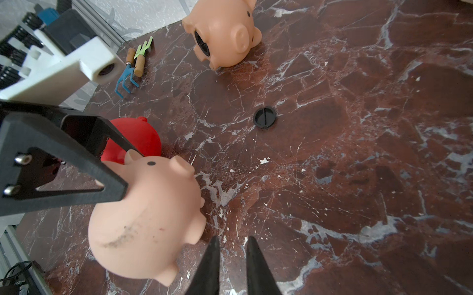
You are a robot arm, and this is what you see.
- How do I reposition the tool tip sideways and up or down so it's aimed at the lone black plug? Measure in millimeters. A rough figure will do. Tell me briefly.
- That's 50 millimetres right and 14 millimetres up.
- Determine the axial distance between the fingertips and the lone black plug. Measure in millimeters. A rough figure will do. Tell me briefly.
- 187 millimetres from the fingertips.
